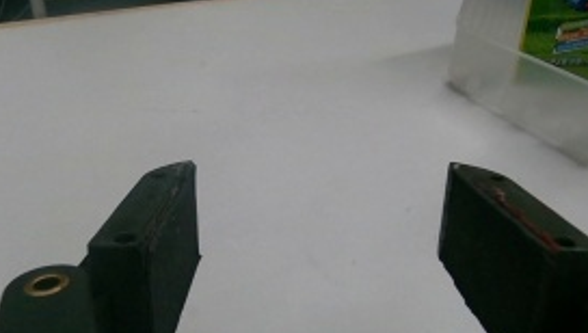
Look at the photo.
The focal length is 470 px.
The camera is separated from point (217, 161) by 11.0 inches.
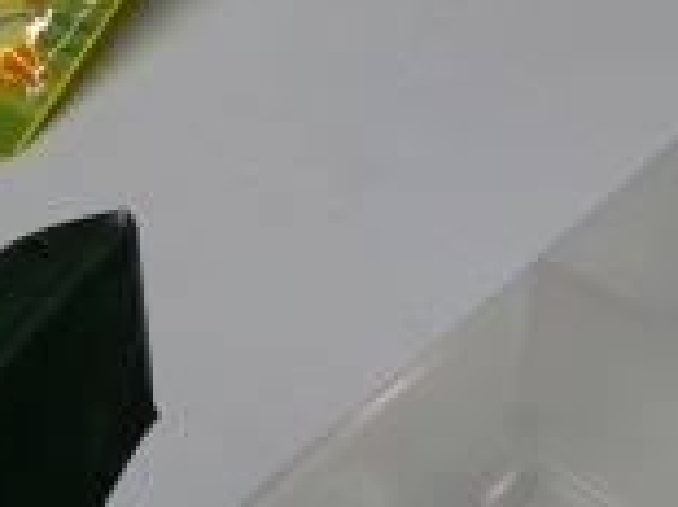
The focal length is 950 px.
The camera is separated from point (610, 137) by 12.5 inches.
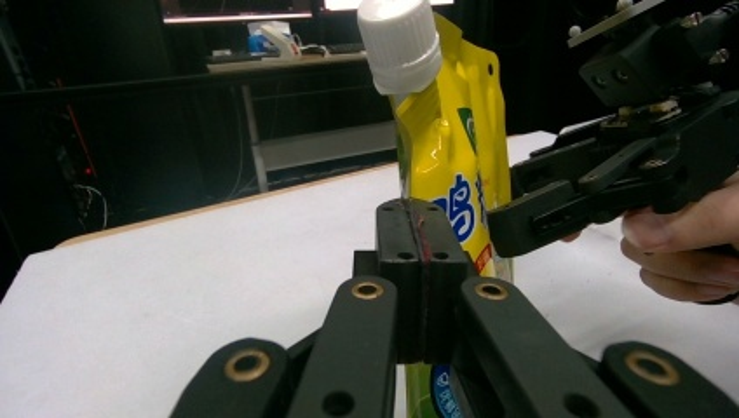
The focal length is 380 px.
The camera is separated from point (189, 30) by 53.8 inches.
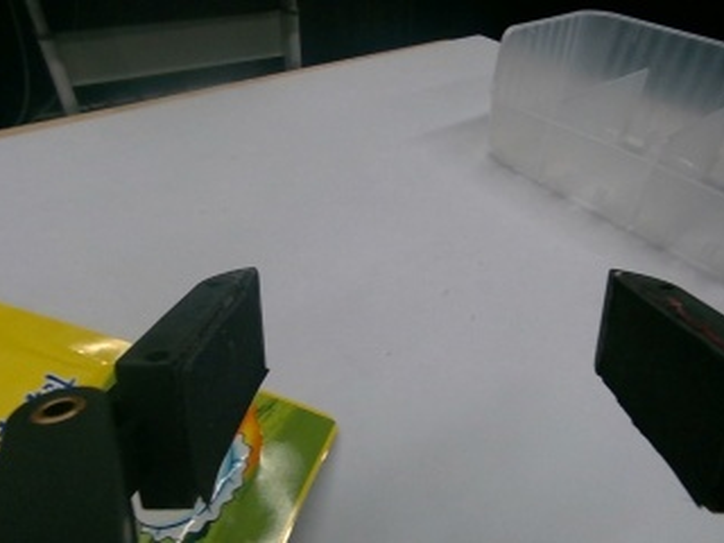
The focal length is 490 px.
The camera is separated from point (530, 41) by 14.5 inches.
